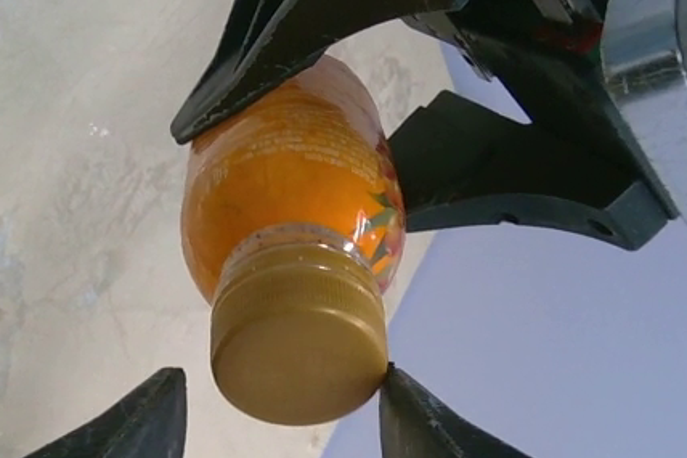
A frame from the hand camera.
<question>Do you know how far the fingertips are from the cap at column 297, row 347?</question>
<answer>roughly 19mm</answer>
